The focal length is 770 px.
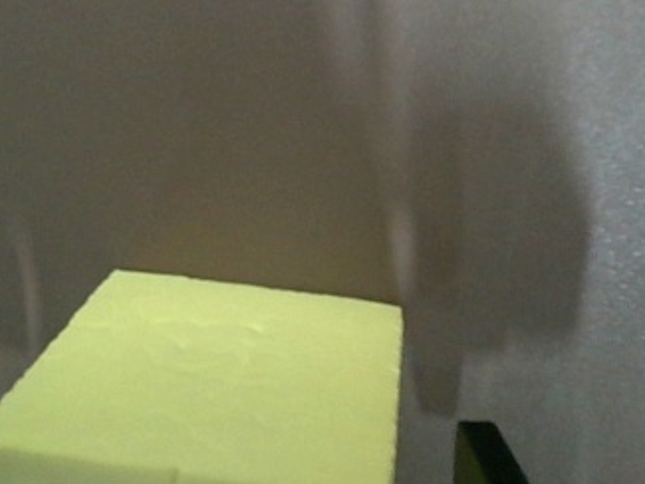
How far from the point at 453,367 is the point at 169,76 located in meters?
0.082

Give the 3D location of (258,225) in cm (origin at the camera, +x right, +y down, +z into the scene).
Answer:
(-1.3, -0.4, 15.5)

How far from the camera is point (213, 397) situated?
0.125 m

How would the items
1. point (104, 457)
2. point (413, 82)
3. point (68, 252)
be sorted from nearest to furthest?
point (104, 457), point (413, 82), point (68, 252)

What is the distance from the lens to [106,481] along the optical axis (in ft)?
0.363

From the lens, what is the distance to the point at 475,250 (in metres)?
0.153

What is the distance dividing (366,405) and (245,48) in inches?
2.66

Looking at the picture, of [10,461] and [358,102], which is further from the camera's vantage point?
[358,102]

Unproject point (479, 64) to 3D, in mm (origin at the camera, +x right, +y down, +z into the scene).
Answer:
(28, -32, 138)

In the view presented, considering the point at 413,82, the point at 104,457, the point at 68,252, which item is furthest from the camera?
the point at 68,252

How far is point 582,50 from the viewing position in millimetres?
136

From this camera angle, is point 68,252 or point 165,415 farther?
point 68,252

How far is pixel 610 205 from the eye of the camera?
0.146 metres

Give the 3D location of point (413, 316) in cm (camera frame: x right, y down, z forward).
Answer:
(1.8, 1.5, 15.9)

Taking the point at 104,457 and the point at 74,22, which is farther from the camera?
the point at 74,22

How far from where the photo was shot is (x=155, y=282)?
0.159 meters

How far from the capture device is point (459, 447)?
0.495 ft

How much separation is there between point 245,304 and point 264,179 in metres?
0.025

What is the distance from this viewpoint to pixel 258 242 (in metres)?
0.157

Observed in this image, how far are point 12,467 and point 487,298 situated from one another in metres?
0.092

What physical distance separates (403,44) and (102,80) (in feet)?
0.194

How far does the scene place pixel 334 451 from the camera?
0.117 meters
